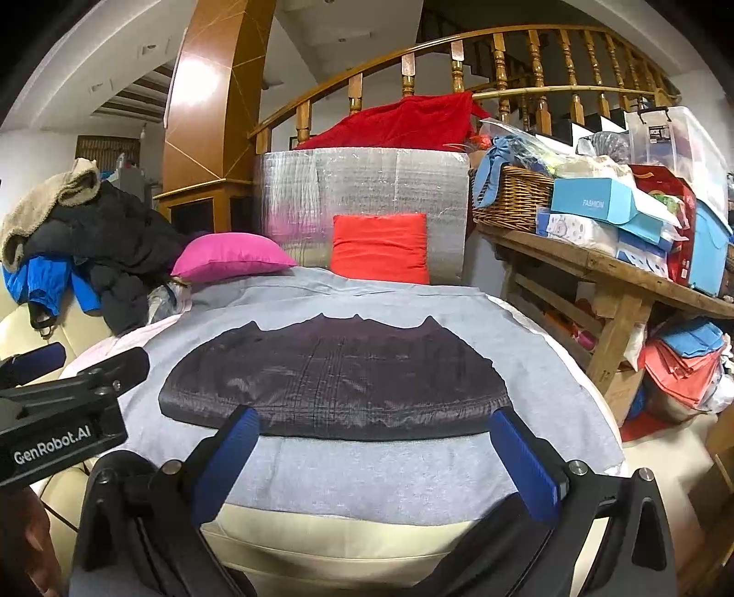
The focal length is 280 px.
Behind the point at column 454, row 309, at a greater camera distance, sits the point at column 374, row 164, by 31.6 centimeters.
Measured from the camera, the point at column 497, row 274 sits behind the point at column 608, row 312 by 76.1 centimeters.
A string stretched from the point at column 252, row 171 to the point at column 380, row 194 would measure 66.4 centimeters.
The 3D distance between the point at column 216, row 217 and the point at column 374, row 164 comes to 73.2 centimeters.
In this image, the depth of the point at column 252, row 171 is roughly 117.0 centimeters.
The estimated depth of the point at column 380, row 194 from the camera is 116.1 centimeters.
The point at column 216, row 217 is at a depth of 103.5 centimeters.
